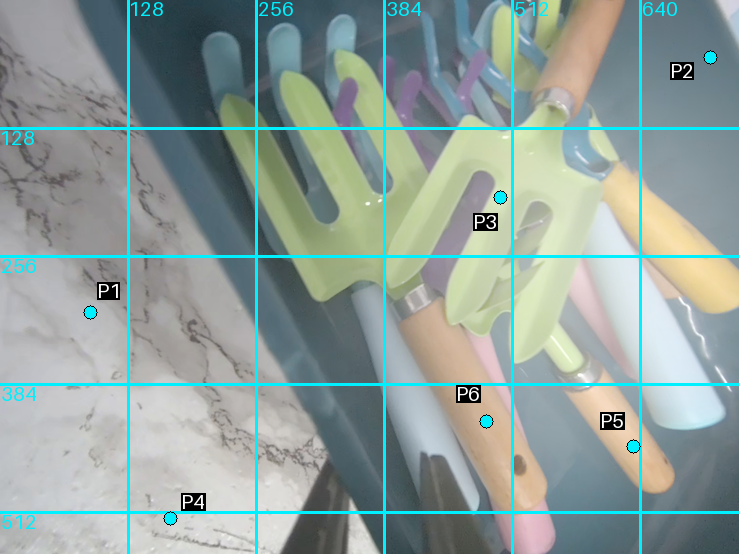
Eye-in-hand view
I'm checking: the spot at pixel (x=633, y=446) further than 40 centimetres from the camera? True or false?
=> False
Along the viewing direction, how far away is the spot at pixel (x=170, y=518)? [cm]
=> About 12.8 centimetres
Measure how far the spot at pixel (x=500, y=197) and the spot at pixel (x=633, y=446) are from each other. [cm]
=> About 13.2 centimetres
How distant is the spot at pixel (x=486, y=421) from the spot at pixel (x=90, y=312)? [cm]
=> About 15.1 centimetres
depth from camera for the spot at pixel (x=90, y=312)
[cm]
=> About 12.9 centimetres
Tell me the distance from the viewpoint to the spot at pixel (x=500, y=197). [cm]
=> About 11.3 centimetres
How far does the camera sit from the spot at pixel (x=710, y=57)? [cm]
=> About 14.3 centimetres
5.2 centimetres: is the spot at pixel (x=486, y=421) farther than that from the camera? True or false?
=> True
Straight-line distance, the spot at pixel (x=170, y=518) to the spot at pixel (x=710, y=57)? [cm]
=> About 29.1 centimetres
